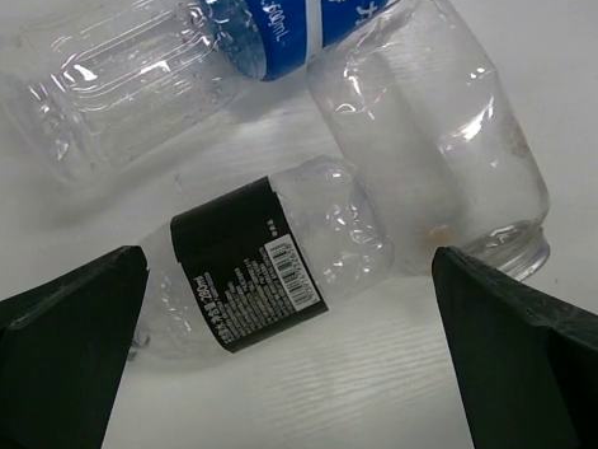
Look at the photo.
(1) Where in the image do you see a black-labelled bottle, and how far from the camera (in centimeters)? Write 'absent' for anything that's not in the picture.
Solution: (246, 265), 18.0 cm
